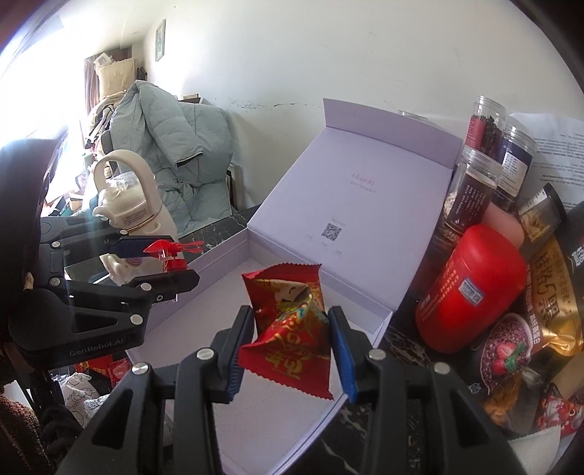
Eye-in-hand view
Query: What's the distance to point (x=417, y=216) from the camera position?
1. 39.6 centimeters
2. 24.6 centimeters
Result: 2
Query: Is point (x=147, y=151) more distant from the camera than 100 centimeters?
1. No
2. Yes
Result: 1
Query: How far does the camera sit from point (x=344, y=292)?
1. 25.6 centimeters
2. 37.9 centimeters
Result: 1
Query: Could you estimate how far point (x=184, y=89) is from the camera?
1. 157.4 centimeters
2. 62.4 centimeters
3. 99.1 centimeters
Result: 3
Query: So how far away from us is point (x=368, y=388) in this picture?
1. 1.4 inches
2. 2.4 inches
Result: 2
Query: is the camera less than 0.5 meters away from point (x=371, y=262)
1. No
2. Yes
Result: 2
